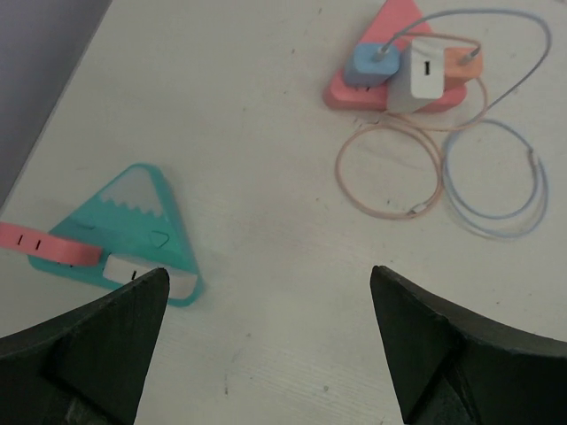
How far from the blue plug seen at 372,65 is the white plug seen at 423,74? Roughly 4.5 cm.
Ignore everything else; how wide is the blue plug seen at 372,65? Roughly 4.8 cm.
Which is more close to camera, the pink plug seen at 45,247 or the orange plug seen at 463,63? The pink plug.
